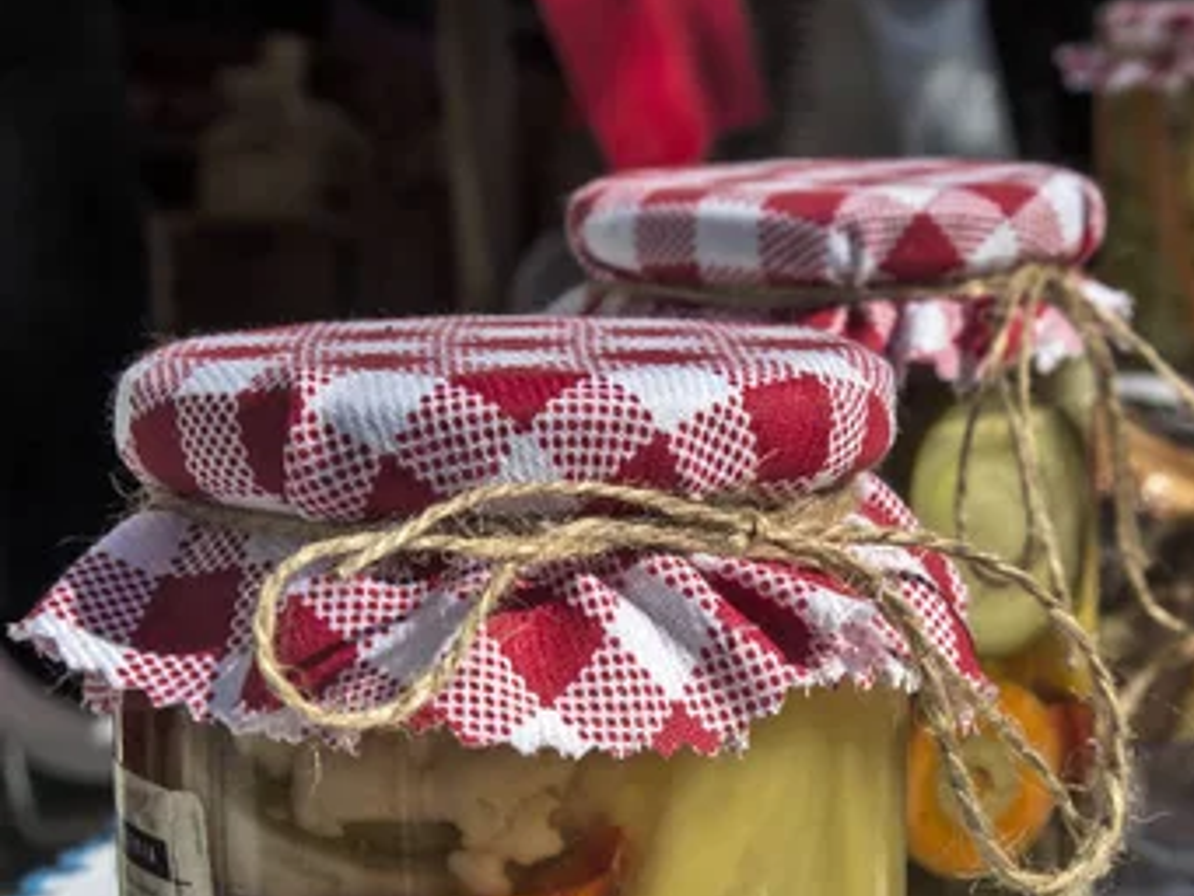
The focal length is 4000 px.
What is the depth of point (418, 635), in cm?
47.7
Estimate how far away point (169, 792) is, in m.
0.51
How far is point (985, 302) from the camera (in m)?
0.65
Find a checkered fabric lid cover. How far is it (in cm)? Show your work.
Pixel: (526, 439)
Edges: (43, 600), (905, 523)
Size in the image = sqrt((905 - 43)^2 + (600 - 523)^2) = 865 px
Real size: about 10.5 cm
Distance from the camera = focal length * real size / size in the image = 4000 * 10.5 / 865 = 48.6 cm
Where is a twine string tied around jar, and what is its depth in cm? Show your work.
Pixel: (702, 530)
Edges: (148, 495), (1122, 719)
Size in the image = sqrt((1122 - 148)^2 + (719 - 495)^2) = 999 px
Real size: about 12.0 cm
Distance from the camera = focal length * real size / size in the image = 4000 * 12.0 / 999 = 48.0 cm
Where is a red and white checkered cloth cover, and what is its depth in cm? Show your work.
Pixel: (842, 243)
Edges: (568, 229), (1094, 250)
Size in the image = sqrt((1094 - 568)^2 + (250 - 229)^2) = 526 px
Real size: about 8.5 cm
Distance from the camera = focal length * real size / size in the image = 4000 * 8.5 / 526 = 64.6 cm
